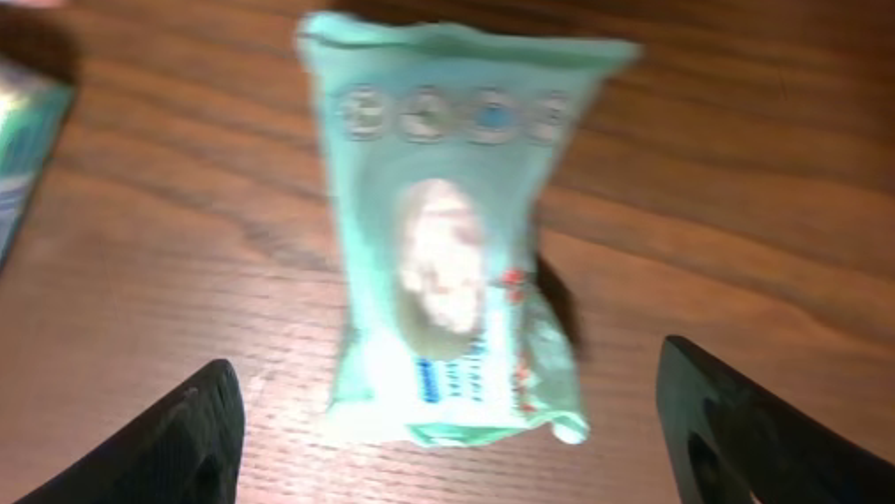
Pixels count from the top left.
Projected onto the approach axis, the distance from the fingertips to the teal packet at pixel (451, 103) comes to 7.1 centimetres.
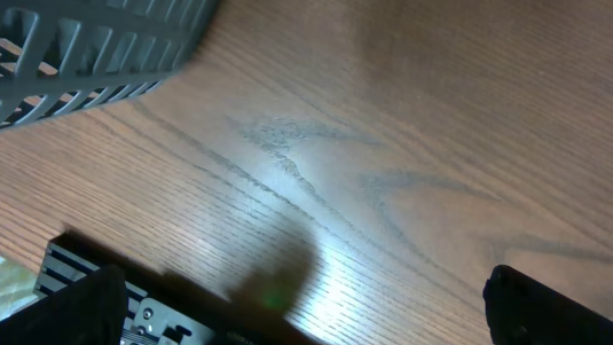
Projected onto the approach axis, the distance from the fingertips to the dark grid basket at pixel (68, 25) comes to 8.8 centimetres.
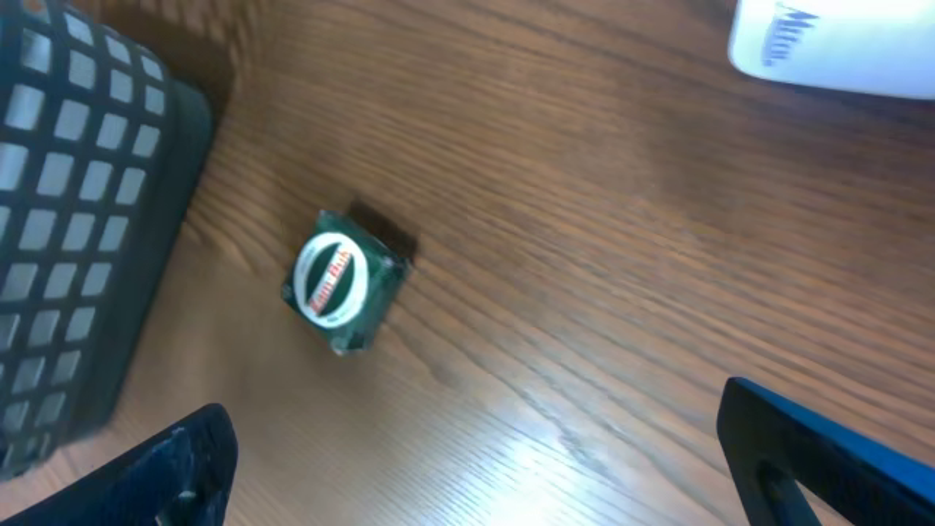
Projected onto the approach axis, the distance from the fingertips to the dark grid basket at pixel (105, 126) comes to 22.4 centimetres.
